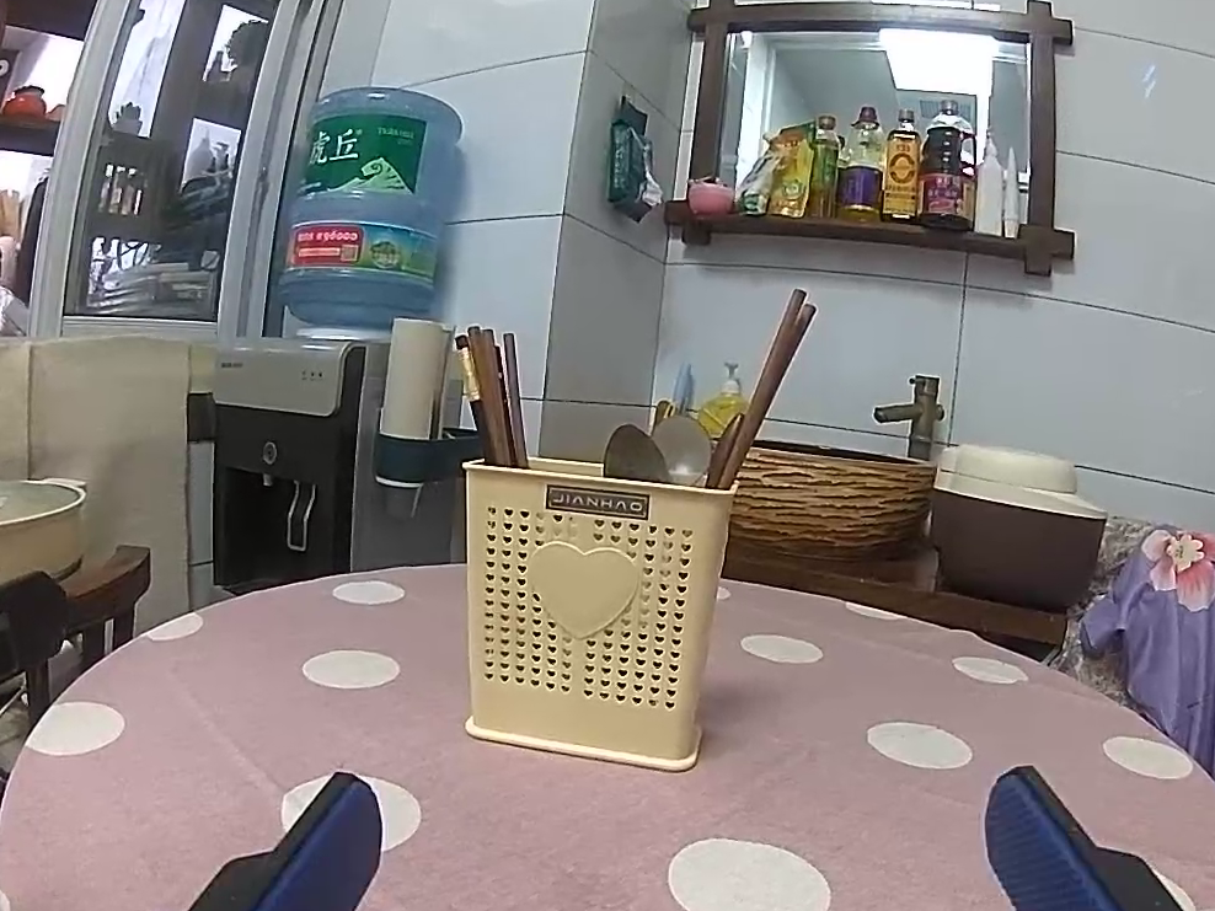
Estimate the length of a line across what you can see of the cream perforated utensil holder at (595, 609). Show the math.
Physical size ≈ 12.9 cm
Opposite edges: (469, 595), (709, 627)
Size in pixels = √((709 − 469)² + (627 − 595)²) = 242 px
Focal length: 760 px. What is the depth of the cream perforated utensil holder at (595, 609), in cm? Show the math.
Depth = focal length × physical size / size in pixels = 760 × 12.9 / 242 = 40.5 cm
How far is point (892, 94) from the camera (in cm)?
122.9
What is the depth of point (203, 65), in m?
0.930
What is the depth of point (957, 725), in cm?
49.5
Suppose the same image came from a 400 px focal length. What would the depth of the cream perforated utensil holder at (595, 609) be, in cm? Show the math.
Depth = focal length × physical size / size in pixels = 400 × 12.9 / 242 = 21.3 cm
